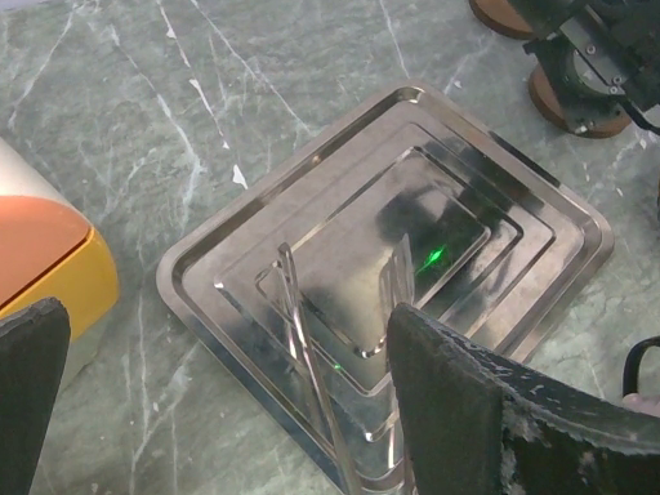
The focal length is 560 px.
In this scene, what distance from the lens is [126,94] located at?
1.717 ft

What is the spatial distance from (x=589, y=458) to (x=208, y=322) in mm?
388

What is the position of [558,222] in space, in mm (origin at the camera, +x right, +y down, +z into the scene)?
(207, -23, 545)

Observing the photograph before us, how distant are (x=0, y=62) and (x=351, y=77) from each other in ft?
1.171

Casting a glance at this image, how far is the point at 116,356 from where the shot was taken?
407mm

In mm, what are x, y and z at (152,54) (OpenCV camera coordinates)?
(-183, -199, 552)

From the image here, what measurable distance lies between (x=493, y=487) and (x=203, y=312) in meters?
0.370

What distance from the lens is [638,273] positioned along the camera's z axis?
0.537m

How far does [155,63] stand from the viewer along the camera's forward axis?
0.547m

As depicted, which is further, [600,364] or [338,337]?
[600,364]

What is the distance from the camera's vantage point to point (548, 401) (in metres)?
0.087

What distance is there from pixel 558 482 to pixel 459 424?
31 mm

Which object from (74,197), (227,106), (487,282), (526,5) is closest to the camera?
(526,5)

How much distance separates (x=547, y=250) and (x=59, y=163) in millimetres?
446

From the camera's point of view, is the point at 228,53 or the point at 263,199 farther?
the point at 228,53

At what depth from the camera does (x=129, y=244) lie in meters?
0.452

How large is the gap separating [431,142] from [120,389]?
367 mm

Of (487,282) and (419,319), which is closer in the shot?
(419,319)

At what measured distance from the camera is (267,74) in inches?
22.35

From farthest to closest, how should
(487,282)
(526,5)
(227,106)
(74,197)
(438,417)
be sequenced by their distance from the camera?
1. (227,106)
2. (487,282)
3. (74,197)
4. (526,5)
5. (438,417)

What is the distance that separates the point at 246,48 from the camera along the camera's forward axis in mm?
579

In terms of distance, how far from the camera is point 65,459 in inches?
14.49

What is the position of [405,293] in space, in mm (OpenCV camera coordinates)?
(61, 38, 481)
